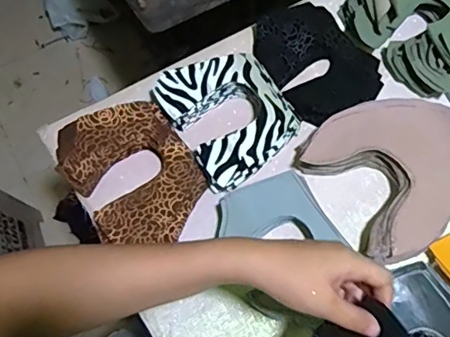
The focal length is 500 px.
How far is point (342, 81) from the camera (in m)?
0.64
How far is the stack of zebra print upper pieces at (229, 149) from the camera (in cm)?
62.6
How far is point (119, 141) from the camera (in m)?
0.58
